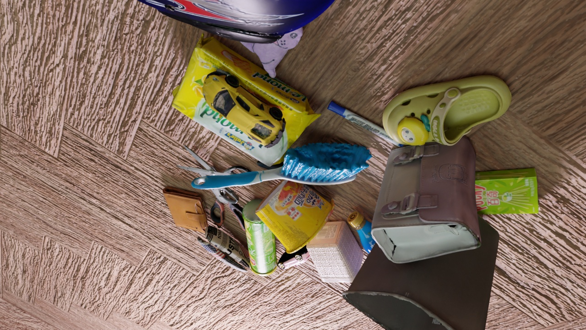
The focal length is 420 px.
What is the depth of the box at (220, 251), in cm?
107.4
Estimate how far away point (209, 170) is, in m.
0.918
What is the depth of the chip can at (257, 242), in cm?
100.2
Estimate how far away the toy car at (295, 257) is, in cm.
102.0
